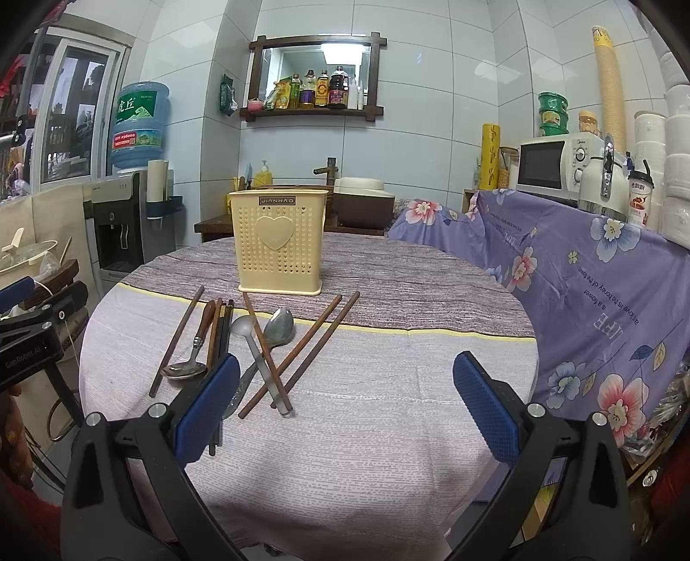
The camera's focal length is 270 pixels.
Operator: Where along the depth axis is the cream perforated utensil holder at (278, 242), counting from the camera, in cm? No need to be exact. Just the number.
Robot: 37
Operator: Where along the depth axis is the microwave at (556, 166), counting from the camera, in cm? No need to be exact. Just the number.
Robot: 66
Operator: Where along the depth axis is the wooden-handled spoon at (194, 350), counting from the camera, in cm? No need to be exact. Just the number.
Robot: 25
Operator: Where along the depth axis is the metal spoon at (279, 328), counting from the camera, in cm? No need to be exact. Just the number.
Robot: 28
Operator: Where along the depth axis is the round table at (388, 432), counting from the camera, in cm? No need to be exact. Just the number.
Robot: 18
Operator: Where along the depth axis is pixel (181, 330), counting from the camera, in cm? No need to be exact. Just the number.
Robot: 28
